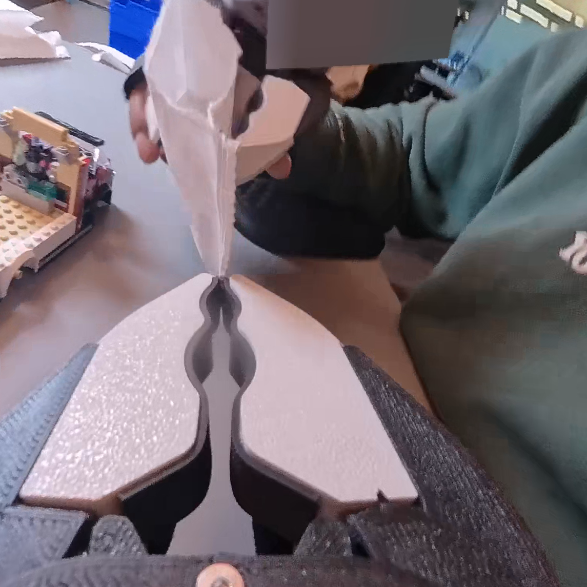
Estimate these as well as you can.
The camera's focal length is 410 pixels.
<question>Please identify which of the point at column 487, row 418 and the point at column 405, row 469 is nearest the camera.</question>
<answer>point at column 405, row 469</answer>
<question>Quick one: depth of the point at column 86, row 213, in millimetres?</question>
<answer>276</answer>
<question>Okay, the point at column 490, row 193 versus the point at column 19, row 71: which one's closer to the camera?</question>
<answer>point at column 490, row 193</answer>
